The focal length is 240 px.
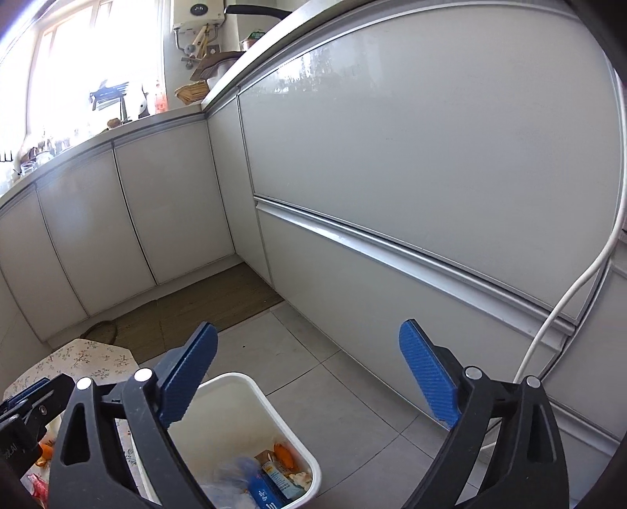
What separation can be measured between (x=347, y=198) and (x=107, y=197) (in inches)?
35.02

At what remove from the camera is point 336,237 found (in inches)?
15.80

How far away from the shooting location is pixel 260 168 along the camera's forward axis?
0.55 m

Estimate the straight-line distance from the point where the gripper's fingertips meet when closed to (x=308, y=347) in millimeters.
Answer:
585

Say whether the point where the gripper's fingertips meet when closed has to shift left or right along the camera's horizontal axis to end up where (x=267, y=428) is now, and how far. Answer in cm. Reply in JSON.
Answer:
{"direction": "left", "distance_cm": 8.1}

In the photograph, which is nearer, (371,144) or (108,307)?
(371,144)

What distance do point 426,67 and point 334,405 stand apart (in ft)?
2.09

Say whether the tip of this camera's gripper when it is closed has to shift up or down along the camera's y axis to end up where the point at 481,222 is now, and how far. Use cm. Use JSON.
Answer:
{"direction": "up", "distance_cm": 7.2}

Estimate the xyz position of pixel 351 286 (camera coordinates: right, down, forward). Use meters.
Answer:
(0.075, 0.049, 0.422)

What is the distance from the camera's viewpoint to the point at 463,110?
15.8cm

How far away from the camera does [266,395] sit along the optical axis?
0.54 m

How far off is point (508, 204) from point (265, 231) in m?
0.59

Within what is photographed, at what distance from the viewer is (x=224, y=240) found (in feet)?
3.38

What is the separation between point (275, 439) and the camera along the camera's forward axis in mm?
405

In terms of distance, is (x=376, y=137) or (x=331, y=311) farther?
(x=331, y=311)

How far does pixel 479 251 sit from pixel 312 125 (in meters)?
0.30

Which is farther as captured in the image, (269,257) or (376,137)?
(269,257)

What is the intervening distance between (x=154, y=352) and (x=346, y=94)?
2.962 ft

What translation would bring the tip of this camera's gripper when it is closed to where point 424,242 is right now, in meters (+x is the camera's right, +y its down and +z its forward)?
(0.135, -0.056, 0.133)

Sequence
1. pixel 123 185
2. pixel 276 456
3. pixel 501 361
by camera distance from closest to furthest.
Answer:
pixel 501 361 → pixel 276 456 → pixel 123 185

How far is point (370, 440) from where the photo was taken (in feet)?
1.32

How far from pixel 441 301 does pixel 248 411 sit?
1.136ft

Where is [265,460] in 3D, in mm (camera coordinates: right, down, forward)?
(-87, 402, 351)

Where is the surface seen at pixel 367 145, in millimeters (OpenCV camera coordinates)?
(74, -144, 276)

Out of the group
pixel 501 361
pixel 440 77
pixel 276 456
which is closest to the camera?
pixel 440 77

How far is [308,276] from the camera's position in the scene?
0.55 m

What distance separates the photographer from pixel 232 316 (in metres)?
0.82
